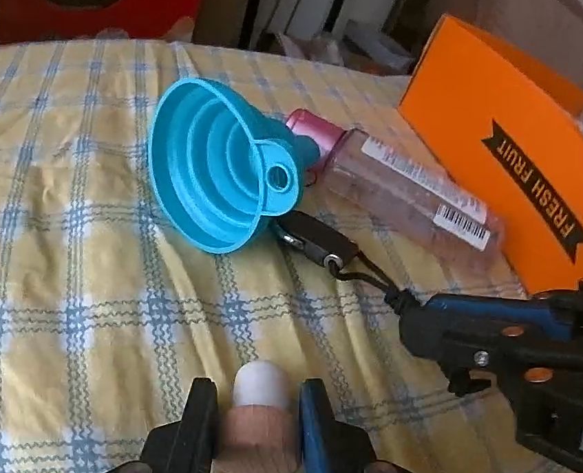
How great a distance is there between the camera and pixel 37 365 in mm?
109

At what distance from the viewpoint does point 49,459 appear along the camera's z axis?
0.09 metres

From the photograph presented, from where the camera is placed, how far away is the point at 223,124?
6.42 inches

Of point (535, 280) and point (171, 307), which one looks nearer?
point (171, 307)

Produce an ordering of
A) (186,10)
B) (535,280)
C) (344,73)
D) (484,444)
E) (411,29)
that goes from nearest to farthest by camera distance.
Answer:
(484,444) < (535,280) < (344,73) < (186,10) < (411,29)

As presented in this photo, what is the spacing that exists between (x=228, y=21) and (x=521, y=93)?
0.57m

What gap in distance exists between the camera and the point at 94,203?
0.526 feet

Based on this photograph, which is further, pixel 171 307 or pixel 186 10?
pixel 186 10

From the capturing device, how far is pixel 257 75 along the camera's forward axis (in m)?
0.29

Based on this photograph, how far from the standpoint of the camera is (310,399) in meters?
0.10

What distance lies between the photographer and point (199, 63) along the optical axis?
0.28m

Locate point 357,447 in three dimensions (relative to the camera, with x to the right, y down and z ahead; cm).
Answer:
(1.5, 4.6, 8.5)

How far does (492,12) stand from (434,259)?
3.074 ft

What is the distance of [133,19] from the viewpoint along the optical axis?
0.50 meters

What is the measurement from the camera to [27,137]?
0.18 m

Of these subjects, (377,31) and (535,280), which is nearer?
(535,280)

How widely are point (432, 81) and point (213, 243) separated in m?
0.22

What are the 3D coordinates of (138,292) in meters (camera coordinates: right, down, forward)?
(-0.052, 0.019, 0.139)

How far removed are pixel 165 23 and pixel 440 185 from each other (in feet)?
1.61

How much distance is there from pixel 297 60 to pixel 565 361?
12.28 inches

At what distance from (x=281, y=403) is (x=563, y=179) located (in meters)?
0.18

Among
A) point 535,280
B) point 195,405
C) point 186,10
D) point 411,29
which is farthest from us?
point 411,29

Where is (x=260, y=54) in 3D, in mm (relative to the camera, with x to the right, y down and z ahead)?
(-22, -148, 322)
